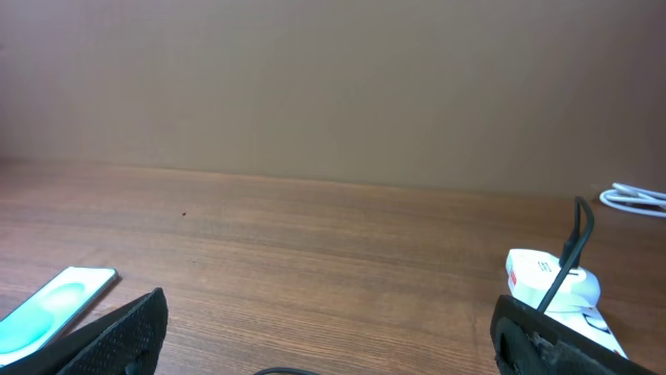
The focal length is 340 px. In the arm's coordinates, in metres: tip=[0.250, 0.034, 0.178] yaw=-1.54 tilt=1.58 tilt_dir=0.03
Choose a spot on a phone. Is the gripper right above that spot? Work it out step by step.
Phone: pixel (43, 317)
Spot straight below the gripper: below the image
Error right in the image ≈ -0.291 m
Error up in the image ≈ 0.179 m
Image right, in the arm's axes = (cos(yaw), sin(yaw)) = (cos(-1.54), sin(-1.54)) = (0.031, -1.000)
Image up, in the arm's axes = (-sin(yaw), cos(yaw)) = (1.000, 0.031)
Move = error right × image right + error up × image up = -0.291 × (0.031, -1.000) + 0.179 × (1.000, 0.031) = (0.170, 0.297) m
Goal = tip + move = (0.250, 0.034) + (0.170, 0.297) = (0.420, 0.331) m
Length of the move = √(0.170² + 0.297²) = 0.342 m
Lined up (within 0.02 m)? 0.342 ≥ 0.02, so no
